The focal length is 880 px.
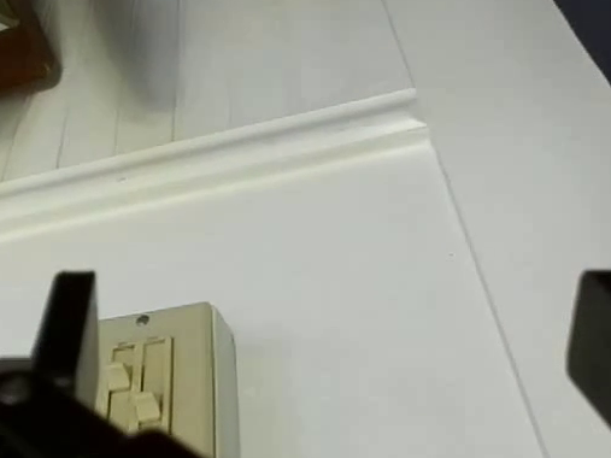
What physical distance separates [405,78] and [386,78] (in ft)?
0.043

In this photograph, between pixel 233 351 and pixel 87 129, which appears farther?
pixel 87 129

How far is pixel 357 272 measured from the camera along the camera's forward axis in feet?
1.632

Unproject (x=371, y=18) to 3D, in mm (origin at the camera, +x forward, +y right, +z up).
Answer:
(674, 48, 158)

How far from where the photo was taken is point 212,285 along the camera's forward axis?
0.510 meters

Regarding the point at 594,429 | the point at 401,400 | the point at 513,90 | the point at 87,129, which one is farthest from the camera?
the point at 87,129

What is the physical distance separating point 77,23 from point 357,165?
349 millimetres

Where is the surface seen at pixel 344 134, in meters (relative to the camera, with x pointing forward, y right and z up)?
(0.573, 0.023, 0.061)

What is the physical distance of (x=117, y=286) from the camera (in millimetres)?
525

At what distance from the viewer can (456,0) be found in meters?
0.665

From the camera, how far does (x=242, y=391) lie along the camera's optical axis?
452mm

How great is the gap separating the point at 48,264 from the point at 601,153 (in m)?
0.333

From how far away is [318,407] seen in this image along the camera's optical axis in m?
0.437

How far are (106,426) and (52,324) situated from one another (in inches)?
1.32

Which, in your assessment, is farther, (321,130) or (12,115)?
(12,115)

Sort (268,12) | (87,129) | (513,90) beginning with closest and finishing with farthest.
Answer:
(513,90)
(87,129)
(268,12)

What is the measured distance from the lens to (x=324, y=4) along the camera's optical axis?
0.705 m

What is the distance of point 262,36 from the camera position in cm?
68.7

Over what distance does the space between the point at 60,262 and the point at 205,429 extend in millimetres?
210

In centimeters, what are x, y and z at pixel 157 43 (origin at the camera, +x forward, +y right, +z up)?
(71.7, -12.2, 15.3)

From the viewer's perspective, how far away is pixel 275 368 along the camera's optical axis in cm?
45.9

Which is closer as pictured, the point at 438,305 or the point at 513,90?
the point at 438,305

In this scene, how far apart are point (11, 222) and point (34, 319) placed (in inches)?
3.60
